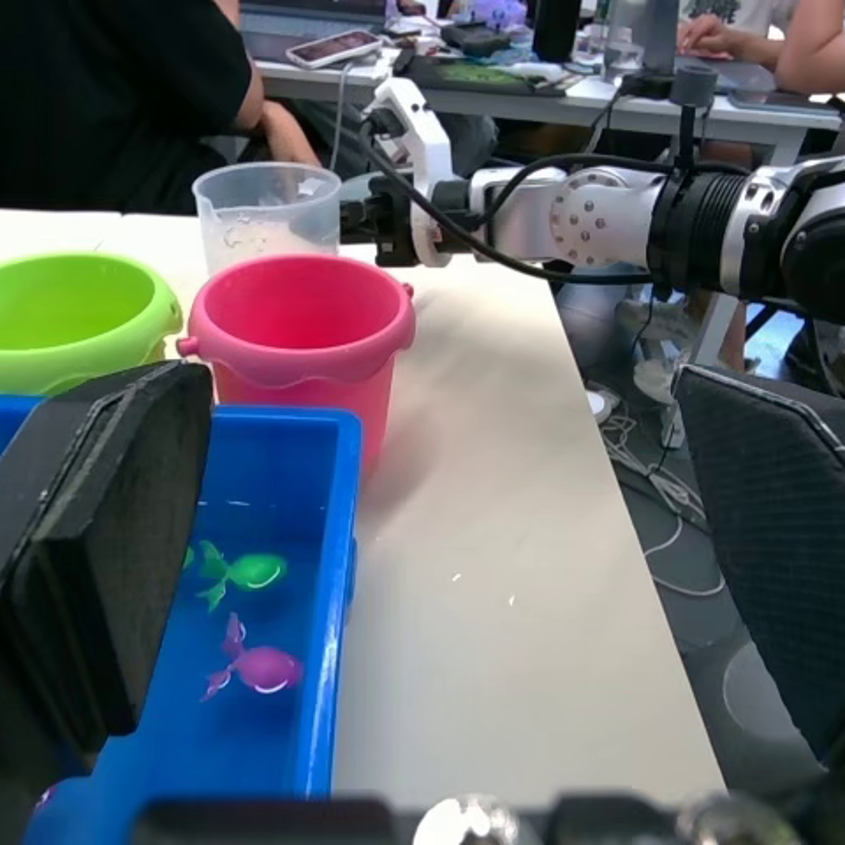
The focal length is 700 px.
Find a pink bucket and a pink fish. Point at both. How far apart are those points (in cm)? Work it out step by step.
Pink bucket: at (291, 330), depth ≈ 40.6 cm
Pink fish: at (268, 669), depth ≈ 26.6 cm
Offset across the image ≈ 14.9 cm
Depth offset = 40.6 - 26.6 = 14.0 cm
Total distance = √(offset across the image² + depth offset²) = √(14.9² + 14.0²) = 20.4 cm
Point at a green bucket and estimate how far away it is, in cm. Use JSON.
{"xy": [41, 324], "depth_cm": 39.5}
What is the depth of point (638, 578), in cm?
34.8
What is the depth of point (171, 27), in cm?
84.5
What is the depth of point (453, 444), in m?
0.42
